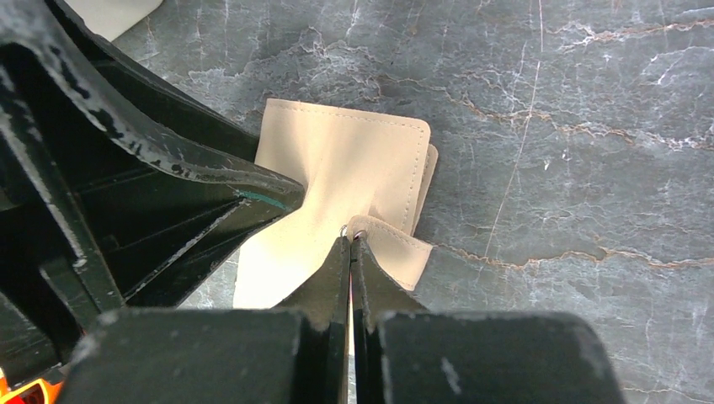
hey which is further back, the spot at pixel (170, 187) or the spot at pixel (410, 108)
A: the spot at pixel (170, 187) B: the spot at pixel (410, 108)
B
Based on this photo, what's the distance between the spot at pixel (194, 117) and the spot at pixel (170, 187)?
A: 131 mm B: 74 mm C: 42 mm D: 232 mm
C
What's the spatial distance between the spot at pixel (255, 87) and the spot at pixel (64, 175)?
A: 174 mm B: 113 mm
B
